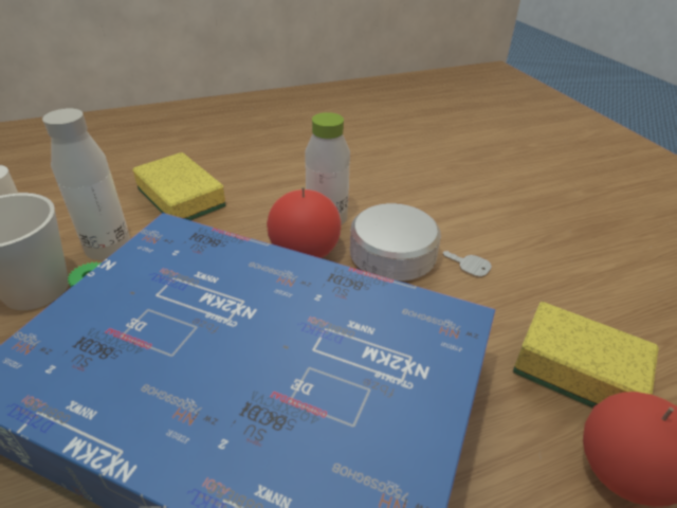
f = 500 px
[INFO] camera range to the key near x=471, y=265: 0.478m.
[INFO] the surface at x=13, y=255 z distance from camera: 0.382m.
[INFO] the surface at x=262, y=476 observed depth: 0.264m.
